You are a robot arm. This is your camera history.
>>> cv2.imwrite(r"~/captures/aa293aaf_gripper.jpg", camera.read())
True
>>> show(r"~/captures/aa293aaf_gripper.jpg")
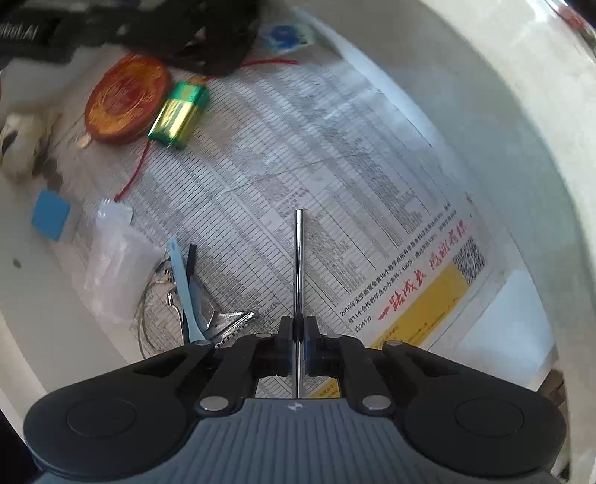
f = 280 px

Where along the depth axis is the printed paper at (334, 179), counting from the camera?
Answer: Approximately 192 mm.
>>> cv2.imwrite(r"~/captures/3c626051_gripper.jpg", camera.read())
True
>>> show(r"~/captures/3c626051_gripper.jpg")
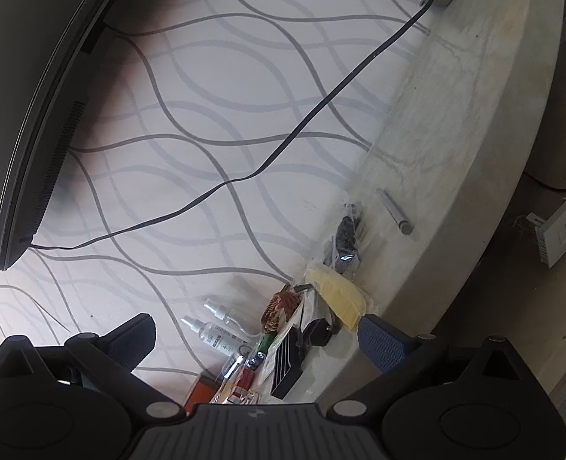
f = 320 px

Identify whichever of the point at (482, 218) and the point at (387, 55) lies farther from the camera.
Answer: The point at (387, 55).
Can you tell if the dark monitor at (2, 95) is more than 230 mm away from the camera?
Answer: Yep.
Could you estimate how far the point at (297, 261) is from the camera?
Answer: Approximately 527 mm.
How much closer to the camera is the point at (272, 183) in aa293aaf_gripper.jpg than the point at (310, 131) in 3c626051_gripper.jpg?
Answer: 301 mm.
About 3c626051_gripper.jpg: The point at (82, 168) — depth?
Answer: Approximately 544 mm.
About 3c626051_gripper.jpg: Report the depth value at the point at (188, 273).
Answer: Approximately 553 mm.
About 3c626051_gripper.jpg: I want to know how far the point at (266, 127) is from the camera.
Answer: Approximately 498 mm.
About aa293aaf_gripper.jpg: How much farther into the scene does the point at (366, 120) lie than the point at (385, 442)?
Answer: Approximately 149 mm.
